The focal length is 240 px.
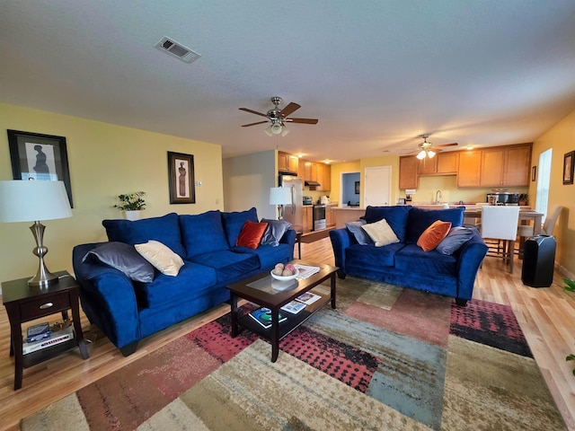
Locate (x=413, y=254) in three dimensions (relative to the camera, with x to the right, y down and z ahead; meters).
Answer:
(1.53, 0.47, 2.85)

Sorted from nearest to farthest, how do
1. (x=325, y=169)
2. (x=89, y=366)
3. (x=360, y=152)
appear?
(x=89, y=366) < (x=360, y=152) < (x=325, y=169)

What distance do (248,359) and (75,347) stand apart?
1.33 metres

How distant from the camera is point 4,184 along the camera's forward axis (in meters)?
1.49

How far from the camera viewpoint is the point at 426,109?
3.20m

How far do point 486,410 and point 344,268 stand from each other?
6.71 ft

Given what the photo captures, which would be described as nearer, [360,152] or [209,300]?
[209,300]

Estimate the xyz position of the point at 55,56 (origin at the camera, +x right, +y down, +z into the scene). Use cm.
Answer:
(-189, -129, 191)

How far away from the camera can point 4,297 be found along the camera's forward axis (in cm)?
147

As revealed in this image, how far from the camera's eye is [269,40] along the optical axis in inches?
69.8

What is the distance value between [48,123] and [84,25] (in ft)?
7.93

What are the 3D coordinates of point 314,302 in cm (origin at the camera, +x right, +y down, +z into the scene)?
(26, 83, 227)

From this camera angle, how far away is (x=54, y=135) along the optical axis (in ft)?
10.5

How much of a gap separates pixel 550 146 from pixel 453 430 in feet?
17.2

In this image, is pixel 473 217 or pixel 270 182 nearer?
pixel 473 217

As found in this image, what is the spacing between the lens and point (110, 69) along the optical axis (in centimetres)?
213

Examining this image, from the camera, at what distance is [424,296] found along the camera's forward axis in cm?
272

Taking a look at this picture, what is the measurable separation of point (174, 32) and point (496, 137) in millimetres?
5912

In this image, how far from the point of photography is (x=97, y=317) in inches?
75.7

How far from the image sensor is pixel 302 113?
11.0ft

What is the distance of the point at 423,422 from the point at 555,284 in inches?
130

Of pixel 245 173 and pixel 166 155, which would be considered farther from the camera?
pixel 245 173

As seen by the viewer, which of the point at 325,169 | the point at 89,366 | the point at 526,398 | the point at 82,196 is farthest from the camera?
the point at 325,169
